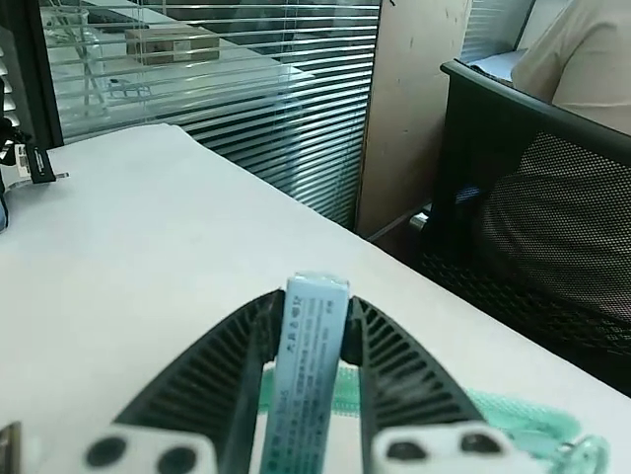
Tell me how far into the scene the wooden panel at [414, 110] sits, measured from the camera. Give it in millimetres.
1387 mm.
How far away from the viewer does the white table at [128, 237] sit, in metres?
0.503 m.
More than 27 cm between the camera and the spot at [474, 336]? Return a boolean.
True
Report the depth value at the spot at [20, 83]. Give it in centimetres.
59.7 cm.
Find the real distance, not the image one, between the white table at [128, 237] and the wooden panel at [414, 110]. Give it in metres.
1.090 m.
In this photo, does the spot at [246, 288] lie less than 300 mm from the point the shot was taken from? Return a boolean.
False
